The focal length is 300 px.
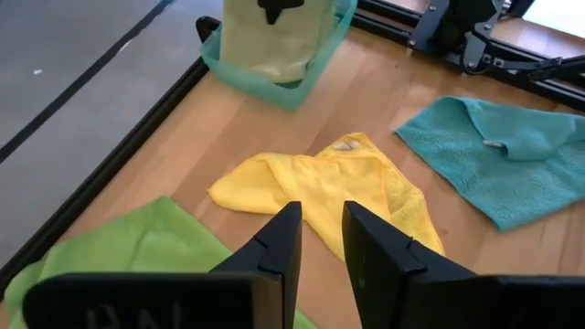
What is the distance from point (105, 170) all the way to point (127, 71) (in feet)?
4.688

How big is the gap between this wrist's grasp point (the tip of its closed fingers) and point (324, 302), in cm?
31.2

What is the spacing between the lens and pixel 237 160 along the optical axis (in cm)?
46.8

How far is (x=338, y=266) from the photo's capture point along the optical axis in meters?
0.397

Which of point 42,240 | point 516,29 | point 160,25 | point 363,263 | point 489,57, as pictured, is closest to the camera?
point 363,263

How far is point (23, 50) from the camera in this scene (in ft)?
5.580

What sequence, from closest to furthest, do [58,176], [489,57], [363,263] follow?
[363,263]
[489,57]
[58,176]

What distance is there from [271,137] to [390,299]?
16.99 inches

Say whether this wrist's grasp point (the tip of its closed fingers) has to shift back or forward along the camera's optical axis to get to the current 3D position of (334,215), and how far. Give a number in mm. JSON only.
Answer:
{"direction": "forward", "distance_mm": 307}

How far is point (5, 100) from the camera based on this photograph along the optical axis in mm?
1548

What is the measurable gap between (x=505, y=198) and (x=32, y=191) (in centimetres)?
173.8

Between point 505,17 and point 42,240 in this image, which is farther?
point 505,17

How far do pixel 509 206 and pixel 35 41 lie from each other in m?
2.401

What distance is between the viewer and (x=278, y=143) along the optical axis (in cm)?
47.9

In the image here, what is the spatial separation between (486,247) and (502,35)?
421mm

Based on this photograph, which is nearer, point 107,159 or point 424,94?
point 107,159

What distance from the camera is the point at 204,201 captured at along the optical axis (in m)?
0.441

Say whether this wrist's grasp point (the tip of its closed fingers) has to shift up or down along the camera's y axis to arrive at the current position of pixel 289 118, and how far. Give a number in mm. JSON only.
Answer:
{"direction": "up", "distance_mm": 102}

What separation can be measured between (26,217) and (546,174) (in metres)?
1.755

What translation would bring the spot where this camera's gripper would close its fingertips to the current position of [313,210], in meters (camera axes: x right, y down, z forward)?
(0.015, 0.042, 0.307)

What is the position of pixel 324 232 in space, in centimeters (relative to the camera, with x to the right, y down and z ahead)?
(4.1, 9.0, 41.0)

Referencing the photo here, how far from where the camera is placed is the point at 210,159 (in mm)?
470

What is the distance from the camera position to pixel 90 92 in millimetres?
1559

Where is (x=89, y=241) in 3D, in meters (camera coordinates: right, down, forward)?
(-0.290, 0.105, 0.412)

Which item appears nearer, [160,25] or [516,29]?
[516,29]

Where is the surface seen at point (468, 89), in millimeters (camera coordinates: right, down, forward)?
(304, -137, 514)

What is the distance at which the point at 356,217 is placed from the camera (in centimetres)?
8.9
